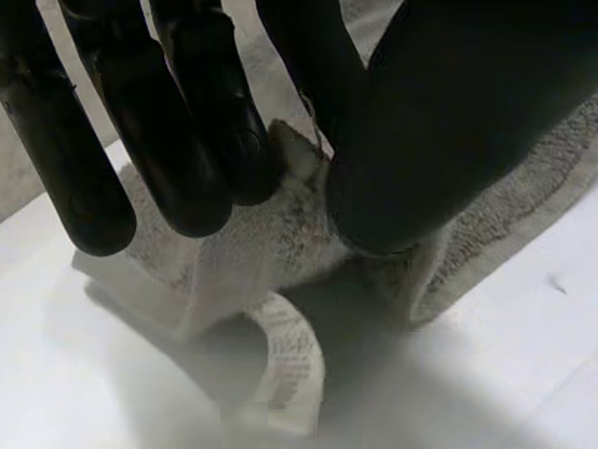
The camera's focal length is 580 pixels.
Guess how far the spot at (205, 386) is from the lens.
(1) 21.3 cm
(2) 8.1 cm
(3) 13.1 cm
(4) 34.6 cm
Answer:
1
Work out how far the spot at (354, 310) is from the camera's viewpoint.
(1) 67.4 cm
(2) 20.8 cm
(3) 37.4 cm
(4) 11.5 cm
Answer:
2
Say which is nearer to the lens: the spot at (518, 323) or the spot at (557, 194).
(1) the spot at (557, 194)
(2) the spot at (518, 323)
Answer:
2
Give me the range from the camera to the spot at (450, 308).
(1) 36.7 cm
(2) 18.9 cm
Answer:
2
Report the depth value at the spot at (273, 403).
(1) 18.9 cm
(2) 40.2 cm
Answer:
1
i need the depth for the spot at (563, 276)
(1) 50.2 cm
(2) 10.8 cm
(3) 30.1 cm
(4) 18.1 cm
Answer:
4
How distant is the spot at (563, 276) from the spot at (518, 323)?
(1) 3.3 cm
(2) 2.2 cm
(3) 5.0 cm
Answer:
2
